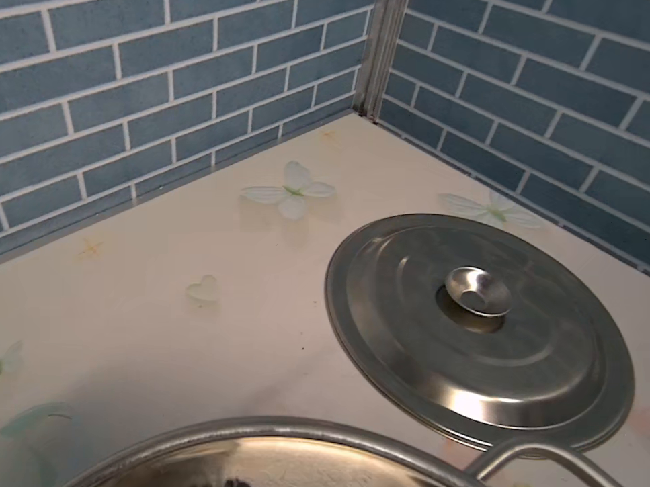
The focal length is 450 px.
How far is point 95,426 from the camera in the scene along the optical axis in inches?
12.68

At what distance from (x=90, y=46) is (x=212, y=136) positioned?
19.6 centimetres

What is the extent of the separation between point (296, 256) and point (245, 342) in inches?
4.60

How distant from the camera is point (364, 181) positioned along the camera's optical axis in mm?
597

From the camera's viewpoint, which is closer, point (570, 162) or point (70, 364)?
point (70, 364)

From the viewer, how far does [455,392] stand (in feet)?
1.32

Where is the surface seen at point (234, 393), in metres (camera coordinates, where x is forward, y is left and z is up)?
(0.367, 0.076, -0.116)

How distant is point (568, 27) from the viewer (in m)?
0.56

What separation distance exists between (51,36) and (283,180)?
0.30m

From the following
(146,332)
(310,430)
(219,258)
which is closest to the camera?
(310,430)

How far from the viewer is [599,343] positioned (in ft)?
1.54

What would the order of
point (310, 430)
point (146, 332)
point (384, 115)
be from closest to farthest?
point (310, 430) < point (146, 332) < point (384, 115)

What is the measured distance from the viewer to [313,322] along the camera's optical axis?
433mm

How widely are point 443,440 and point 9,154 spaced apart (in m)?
0.45

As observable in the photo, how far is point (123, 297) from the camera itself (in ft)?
1.34

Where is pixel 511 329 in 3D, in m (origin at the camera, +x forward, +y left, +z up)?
(0.454, -0.157, -0.071)

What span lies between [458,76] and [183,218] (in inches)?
16.32

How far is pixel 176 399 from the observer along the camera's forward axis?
352 mm

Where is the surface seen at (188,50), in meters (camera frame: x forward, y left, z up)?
(0.467, 0.150, 0.197)

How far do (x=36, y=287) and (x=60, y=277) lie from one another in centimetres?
2.4

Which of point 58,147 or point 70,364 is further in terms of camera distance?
point 58,147

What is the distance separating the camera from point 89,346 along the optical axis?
14.38 inches
